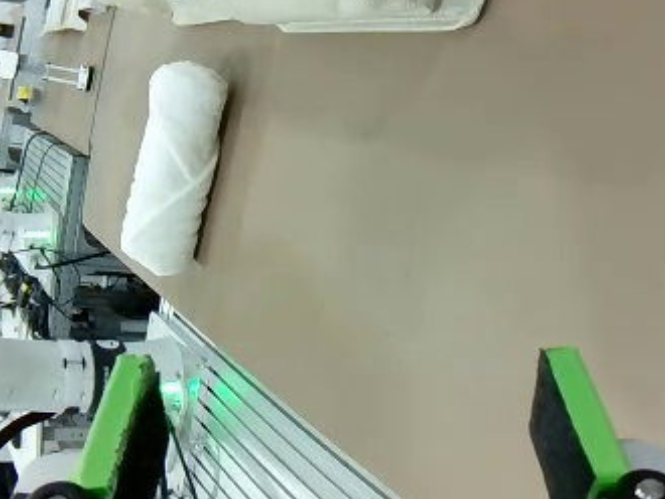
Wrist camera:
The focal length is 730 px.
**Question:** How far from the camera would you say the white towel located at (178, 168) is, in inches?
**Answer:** 28.0 in.

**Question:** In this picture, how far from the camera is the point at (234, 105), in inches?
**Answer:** Approximately 28.7 in.

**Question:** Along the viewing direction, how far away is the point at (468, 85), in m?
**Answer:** 0.449 m.

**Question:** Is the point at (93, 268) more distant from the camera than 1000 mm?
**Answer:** yes

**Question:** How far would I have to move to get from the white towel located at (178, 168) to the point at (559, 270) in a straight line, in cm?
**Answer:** Looks like 44.1 cm.

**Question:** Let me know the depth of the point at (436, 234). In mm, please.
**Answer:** 464 mm or so.

